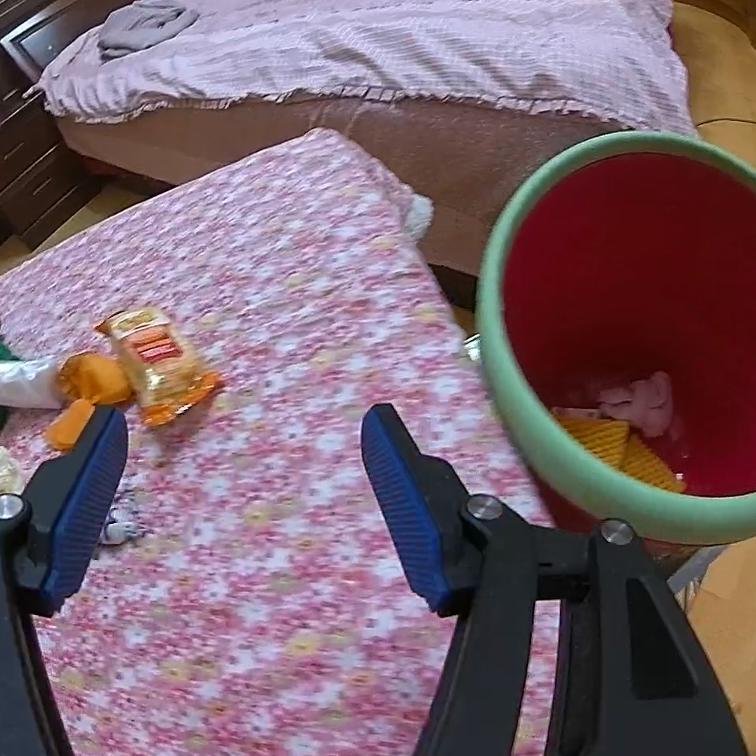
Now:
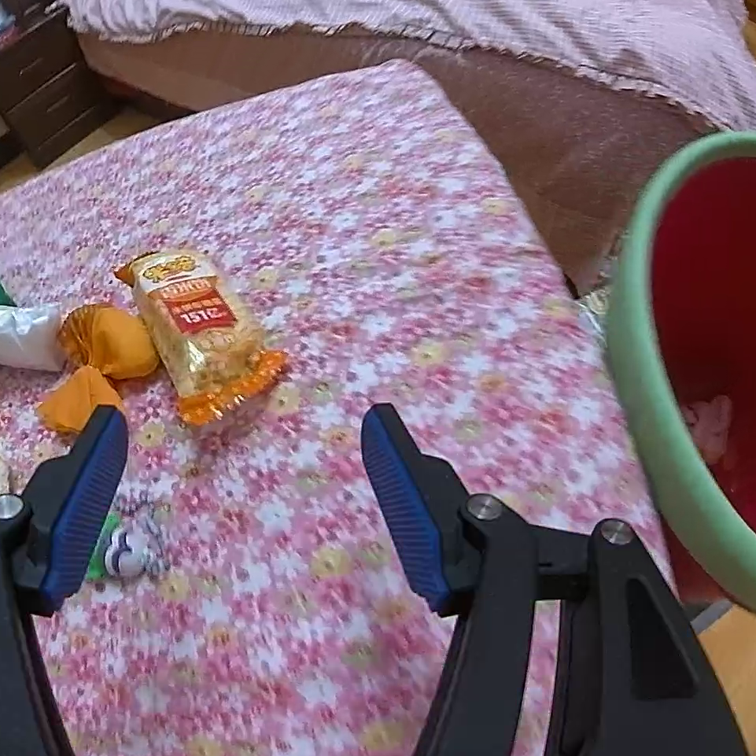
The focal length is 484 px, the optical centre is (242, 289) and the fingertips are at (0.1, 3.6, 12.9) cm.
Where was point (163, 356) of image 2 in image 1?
[133, 384]
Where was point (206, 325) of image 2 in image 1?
[160, 357]
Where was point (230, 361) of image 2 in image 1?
[179, 380]
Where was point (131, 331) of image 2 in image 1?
[110, 369]
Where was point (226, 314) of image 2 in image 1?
[175, 348]
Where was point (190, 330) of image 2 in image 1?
[149, 361]
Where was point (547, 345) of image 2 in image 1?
[414, 342]
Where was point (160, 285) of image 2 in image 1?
[127, 333]
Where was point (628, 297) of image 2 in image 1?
[483, 300]
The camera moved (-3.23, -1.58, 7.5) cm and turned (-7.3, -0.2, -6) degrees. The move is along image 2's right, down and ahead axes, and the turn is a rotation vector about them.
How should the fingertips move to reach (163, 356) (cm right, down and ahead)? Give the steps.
In image 1: (133, 384)
Lens distortion: small
Corrected for the turn = (133, 384) rotated by (7.3, 0.2, 6) degrees = (130, 310)
Disparity in y = 310 - 356 = -46 px
Pixels from centre = 310 - 289 = 21 px
Depth = (focal length * move down - pixels from centre * move ahead) / disparity = (484 * (-1.58) - 21 * 7.5) / (-46) = (-764.72 - 157.5) / (-46) = -922.22 / (-46) = 20.0 cm
Right of the camera = (x - centre x) * depth / focal length = (163 - 242) * 20.0 / 484 = -3.3 cm
Down from the camera = (y - centre y) * depth / focal length = (356 - 289) * 20.0 / 484 = 2.8 cm
Offset = (right, down, depth) - fingertips = (-3.3, 2.8, 20.0) - (0.1, 3.6, 12.9) = (-3.4, -0.8, 7.1) cm
Is that point where the fingertips would close? no
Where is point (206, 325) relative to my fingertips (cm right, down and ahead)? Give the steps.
In image 1: (160, 357)
Lens distortion: small
Corrected for the turn = (160, 357) rotated by (7.3, 0.2, 6) degrees = (159, 286)
Disparity in x = 159 - 206 = -47 px
Pixels from centre = 159 - 242 = -83 px
Depth = (focal length * move right - pixels from centre * move ahead) / disparity = (484 * (-3.23) - (-83) * 7.5) / (-47) = (-1563.32 - (-622.5)) / (-47) = -940.82 / (-47) = 20.0 cm
Right of the camera = (x - centre x) * depth / focal length = (206 - 242) * 20.0 / 484 = -1.5 cm
Down from the camera = (y - centre y) * depth / focal length = (325 - 289) * 20.0 / 484 = 1.5 cm
Offset = (right, down, depth) - fingertips = (-1.5, 1.5, 20.0) - (0.1, 3.6, 12.9) = (-1.6, -2.1, 7.1) cm
Is that point where the fingertips would close? no
